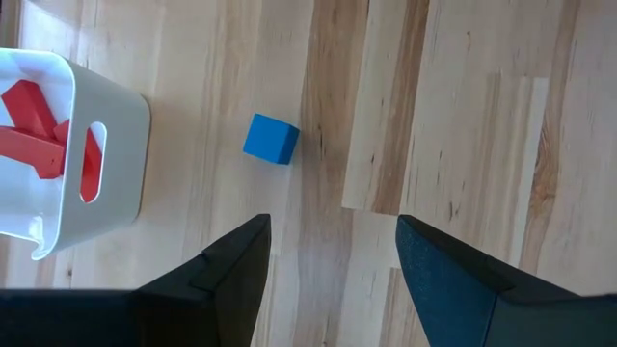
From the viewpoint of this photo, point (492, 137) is 227 millimeters away.
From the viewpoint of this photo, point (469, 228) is 230 millimeters away.
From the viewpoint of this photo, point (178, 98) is 275 millimeters away.
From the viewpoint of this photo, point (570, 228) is 218 millimeters away.
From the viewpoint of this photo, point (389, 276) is 242 millimeters away.
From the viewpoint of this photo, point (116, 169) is 245 millimeters away.
